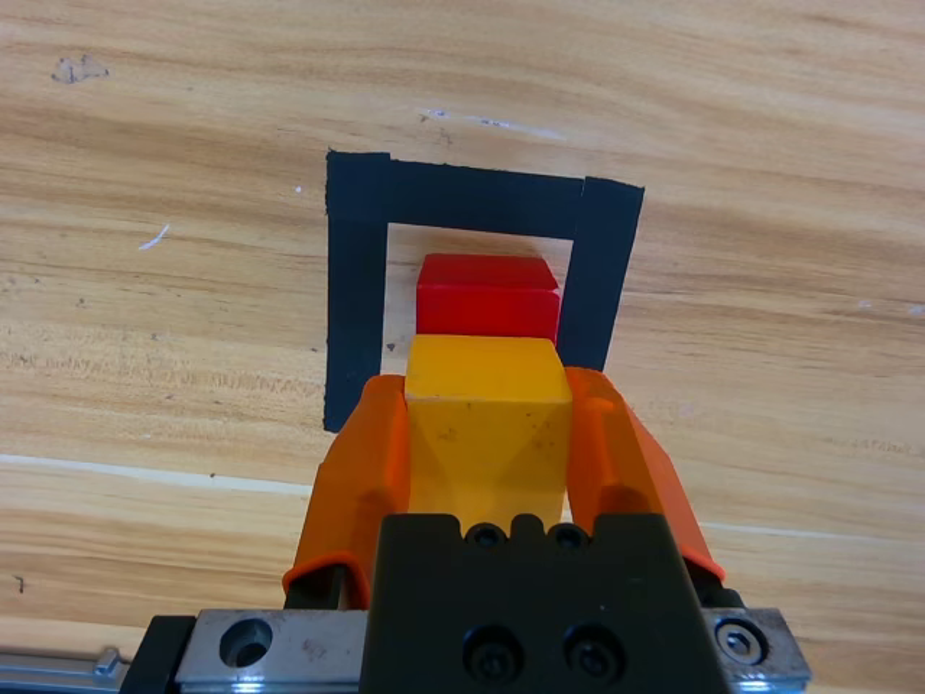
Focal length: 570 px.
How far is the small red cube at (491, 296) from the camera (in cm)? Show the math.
Physical size ~ 3.9 cm
Endpoints: (416, 291), (559, 301)
Size in the image = sqrt((559 - 416)**2 + (301 - 291)**2) = 143 px
Depth = focal length * physical size / size in the image = 570 * 3.9 / 143 = 15.5 cm
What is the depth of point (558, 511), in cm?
14.1
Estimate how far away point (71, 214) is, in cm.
18.9
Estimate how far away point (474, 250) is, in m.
0.192
